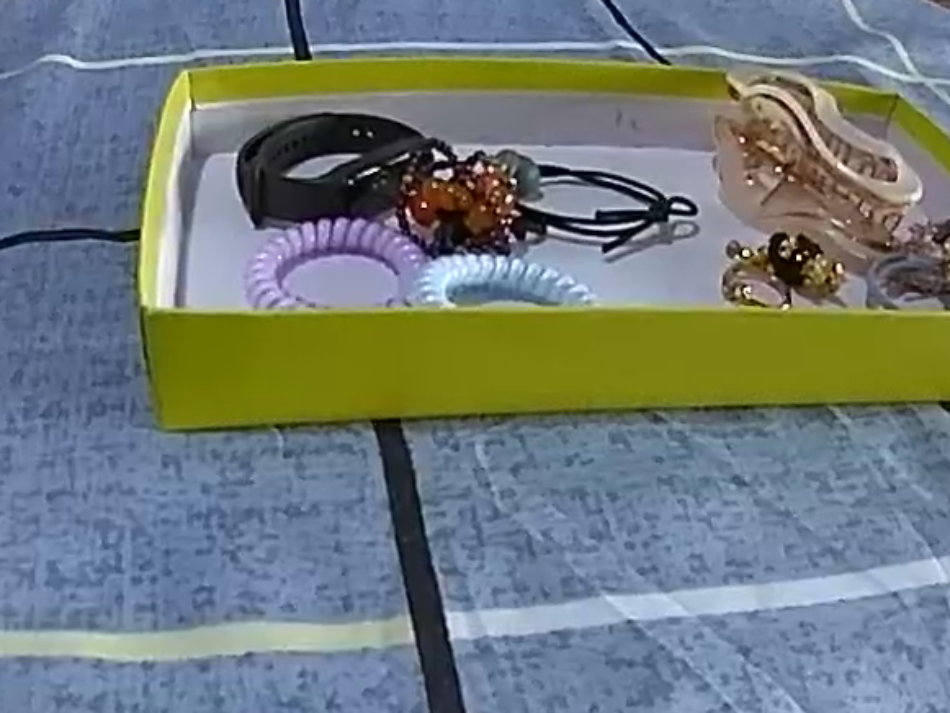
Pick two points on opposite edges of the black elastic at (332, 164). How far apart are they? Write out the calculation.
Actual span: about 5.3 cm
Endpoints: (236, 176), (410, 155)
Span in the image = sqrt((410 - 236)^2 + (176 - 155)^2) = 175 px
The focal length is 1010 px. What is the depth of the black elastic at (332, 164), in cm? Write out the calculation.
Depth = focal length * actual span / span in the image = 1010 * 5.3 / 175 = 30.6 cm
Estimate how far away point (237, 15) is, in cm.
43.2
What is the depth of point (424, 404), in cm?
23.4
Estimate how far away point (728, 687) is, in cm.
18.6
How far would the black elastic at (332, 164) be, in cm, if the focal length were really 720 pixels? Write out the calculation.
Depth = focal length * actual span / span in the image = 720 * 5.3 / 175 = 21.8 cm
